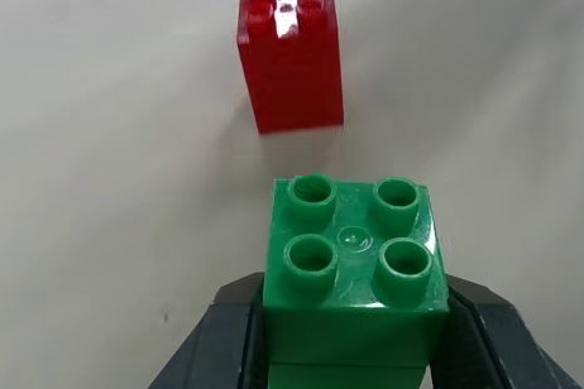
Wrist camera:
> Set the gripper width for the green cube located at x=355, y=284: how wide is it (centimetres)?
About 3 cm
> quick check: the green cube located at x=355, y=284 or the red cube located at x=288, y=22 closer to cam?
The green cube
